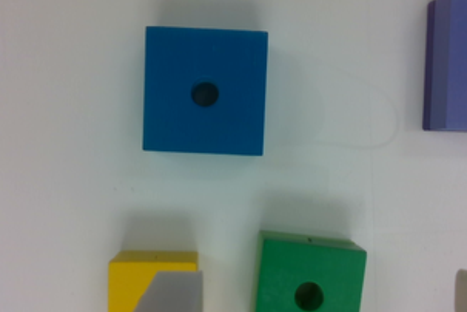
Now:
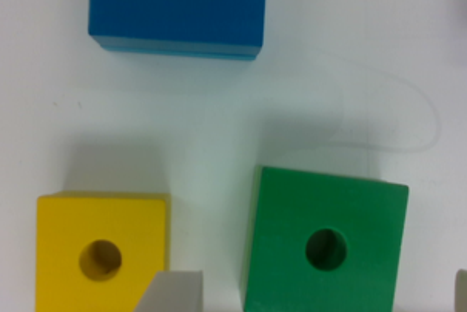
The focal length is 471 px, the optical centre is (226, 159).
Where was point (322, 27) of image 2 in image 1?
[307, 129]
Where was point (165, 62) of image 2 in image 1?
[193, 157]
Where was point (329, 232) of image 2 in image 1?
[311, 283]
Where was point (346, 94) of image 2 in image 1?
[325, 178]
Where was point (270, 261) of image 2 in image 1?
[270, 305]
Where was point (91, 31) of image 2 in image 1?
[145, 147]
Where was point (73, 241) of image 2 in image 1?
[133, 292]
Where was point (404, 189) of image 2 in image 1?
[363, 253]
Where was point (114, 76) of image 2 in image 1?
[157, 168]
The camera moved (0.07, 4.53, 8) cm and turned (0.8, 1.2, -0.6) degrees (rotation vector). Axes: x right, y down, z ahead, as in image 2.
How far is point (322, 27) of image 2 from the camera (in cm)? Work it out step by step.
Same point in image 1: (307, 129)
Lens distortion: small
Corrected for the turn = (307, 129) rotated by (-0.8, -1.2, 0.6) degrees = (297, 136)
Shift in y = 136 − 27 = 109 px
Pixels from centre = 136 − 159 = -23 px
Depth = (focal length × move down − pixels from centre × move ahead) ÷ shift = (471 × 4.53 − (-23) × 8) ÷ 109 = (2133.63 − (-184)) ÷ 109 = 2317.63 ÷ 109 = 21.3 cm
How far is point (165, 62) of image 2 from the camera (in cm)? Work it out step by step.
Same point in image 1: (193, 157)
Lens distortion: small
Corrected for the turn = (193, 157) rotated by (-0.8, -1.2, 0.6) degrees = (183, 163)
Shift in y = 163 − 62 = 101 px
Pixels from centre = 163 − 159 = 4 px
Depth = (focal length × move down − pixels from centre × move ahead) ÷ shift = (471 × 4.53 − 4 × 8) ÷ 101 = (2133.63 − 32) ÷ 101 = 2101.63 ÷ 101 = 20.8 cm
